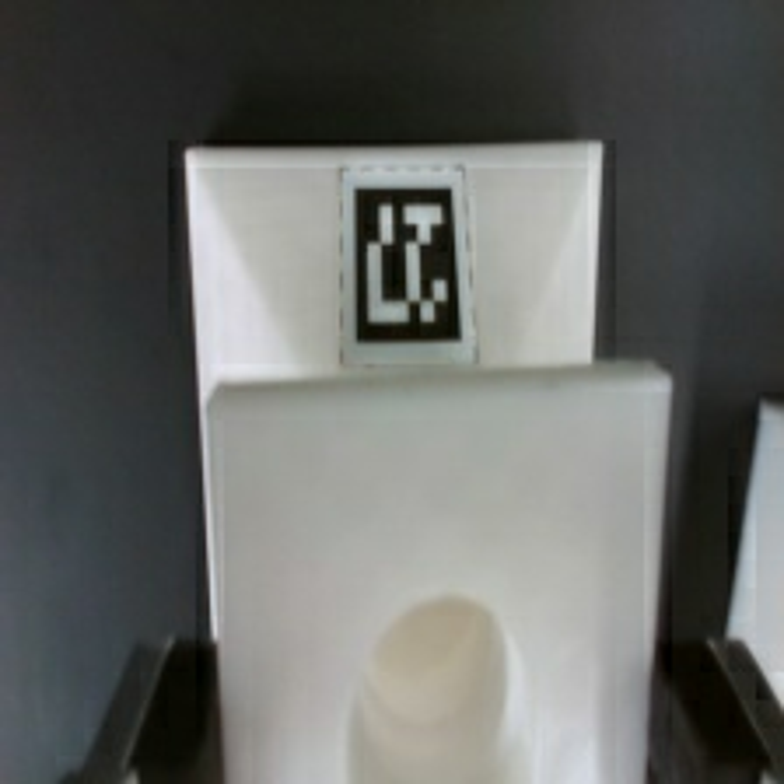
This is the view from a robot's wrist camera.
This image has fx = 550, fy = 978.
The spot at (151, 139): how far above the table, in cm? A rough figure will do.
0 cm
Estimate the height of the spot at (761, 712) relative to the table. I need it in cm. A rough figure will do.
7 cm
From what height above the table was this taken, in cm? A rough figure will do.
13 cm
